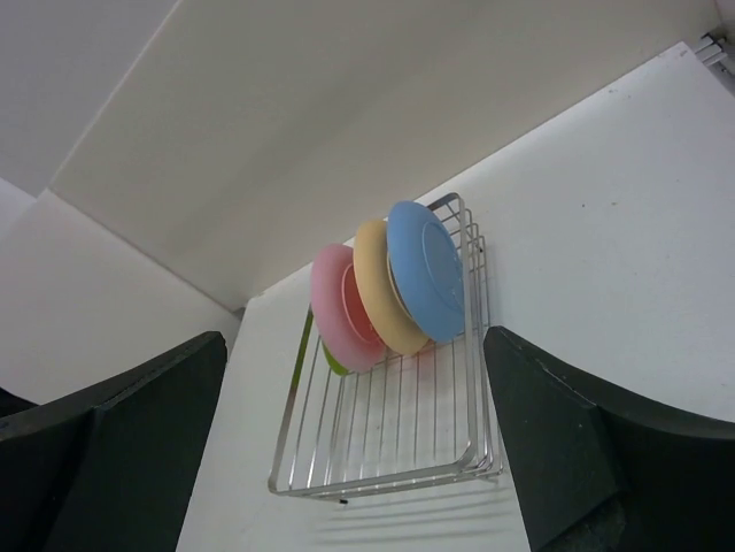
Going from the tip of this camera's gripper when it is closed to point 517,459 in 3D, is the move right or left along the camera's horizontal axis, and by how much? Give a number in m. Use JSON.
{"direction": "right", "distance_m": 0.044}

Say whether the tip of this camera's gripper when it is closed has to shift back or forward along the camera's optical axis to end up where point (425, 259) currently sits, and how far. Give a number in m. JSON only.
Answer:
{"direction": "forward", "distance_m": 0.387}

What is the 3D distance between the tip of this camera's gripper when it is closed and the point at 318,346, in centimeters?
72.3

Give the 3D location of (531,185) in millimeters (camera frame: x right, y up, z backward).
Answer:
(261, 152, -733)

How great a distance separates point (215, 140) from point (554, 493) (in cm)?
91.9

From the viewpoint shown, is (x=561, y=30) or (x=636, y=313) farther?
(x=561, y=30)

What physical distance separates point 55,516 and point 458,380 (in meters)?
0.579

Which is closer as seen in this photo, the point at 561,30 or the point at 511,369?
the point at 511,369

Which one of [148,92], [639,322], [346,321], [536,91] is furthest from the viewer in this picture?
[148,92]

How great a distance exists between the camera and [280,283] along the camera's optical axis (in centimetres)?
117.9

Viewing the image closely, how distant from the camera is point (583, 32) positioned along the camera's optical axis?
0.677m

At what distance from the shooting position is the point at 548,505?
97 mm

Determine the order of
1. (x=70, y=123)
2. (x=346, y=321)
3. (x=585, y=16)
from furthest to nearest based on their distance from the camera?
(x=70, y=123) > (x=585, y=16) > (x=346, y=321)

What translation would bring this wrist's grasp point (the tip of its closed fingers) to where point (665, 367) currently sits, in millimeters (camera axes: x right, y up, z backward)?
(299, -68, -297)

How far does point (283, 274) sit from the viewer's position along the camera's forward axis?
3.836ft

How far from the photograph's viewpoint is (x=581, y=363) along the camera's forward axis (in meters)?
0.507

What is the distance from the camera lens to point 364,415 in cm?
69.6

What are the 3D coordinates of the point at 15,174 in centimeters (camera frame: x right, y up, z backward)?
(-80.8, 24.0, -102.4)

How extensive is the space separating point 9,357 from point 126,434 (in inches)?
39.82

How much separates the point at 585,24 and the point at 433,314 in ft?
1.650

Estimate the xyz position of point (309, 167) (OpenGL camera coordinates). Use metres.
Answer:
(-0.121, 0.224, -0.911)

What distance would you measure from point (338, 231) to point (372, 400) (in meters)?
0.448

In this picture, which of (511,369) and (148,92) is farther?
(148,92)

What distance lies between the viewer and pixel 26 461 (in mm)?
64

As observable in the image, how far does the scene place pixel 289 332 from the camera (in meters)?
1.002

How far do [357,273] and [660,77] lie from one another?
551 mm

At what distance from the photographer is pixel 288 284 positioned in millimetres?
1145
